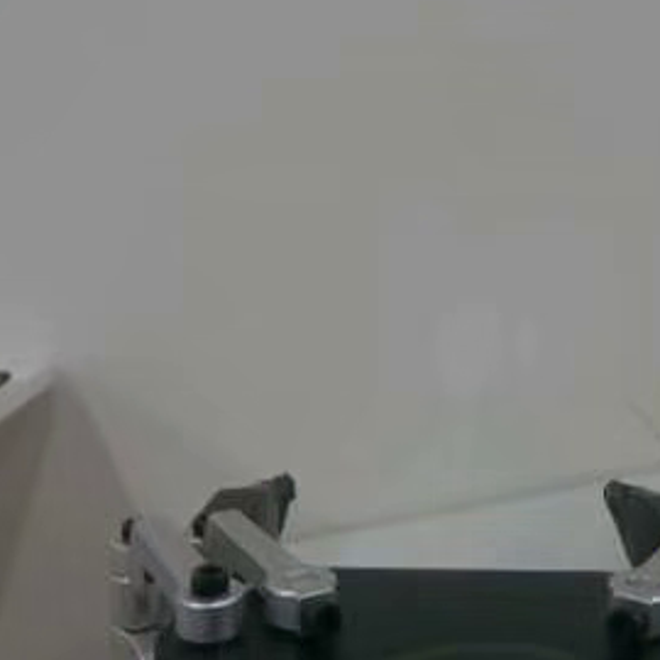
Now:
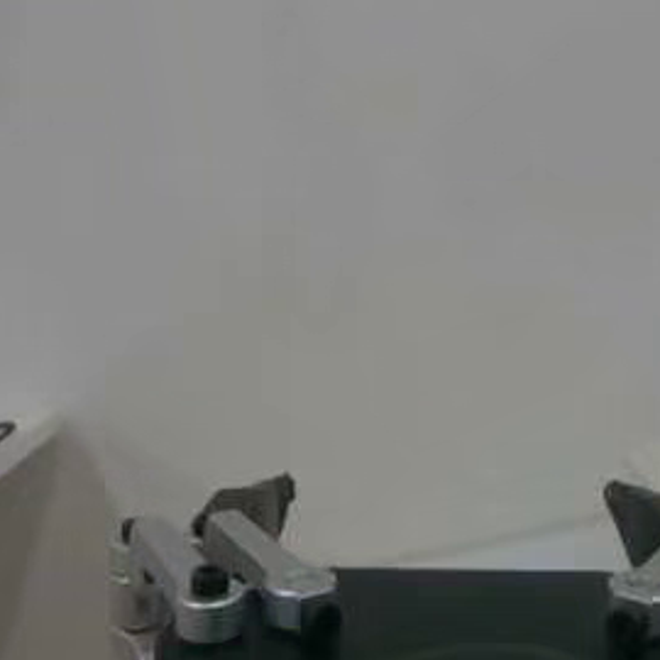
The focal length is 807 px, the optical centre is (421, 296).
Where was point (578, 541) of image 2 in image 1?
[578, 500]
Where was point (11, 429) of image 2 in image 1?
[6, 378]
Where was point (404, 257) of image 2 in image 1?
[407, 209]
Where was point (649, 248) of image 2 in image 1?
[655, 202]
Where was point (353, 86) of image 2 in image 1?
[356, 31]
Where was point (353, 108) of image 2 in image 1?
[356, 54]
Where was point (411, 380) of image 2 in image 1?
[413, 333]
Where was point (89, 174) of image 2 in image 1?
[85, 120]
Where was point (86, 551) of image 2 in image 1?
[83, 502]
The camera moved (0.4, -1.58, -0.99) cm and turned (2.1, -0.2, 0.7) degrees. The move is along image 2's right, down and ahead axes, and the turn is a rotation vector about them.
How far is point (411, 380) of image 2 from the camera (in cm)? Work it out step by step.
In image 1: (413, 333)
Lens distortion: small
Without the rotation = (413, 333) rotated by (-2.1, 0.2, -0.7) degrees = (416, 363)
Parallax in y = 363 - 380 = -17 px
Pixels from centre = 363 - 296 = 67 px
Depth = (focal length · move down - pixels from centre · move ahead) / parallax = (807 · (-1.58) - 67 · (-0.99)) / (-17) = (-1275.06 - (-66.33)) / (-17) = -1208.73 / (-17) = 71.1 cm
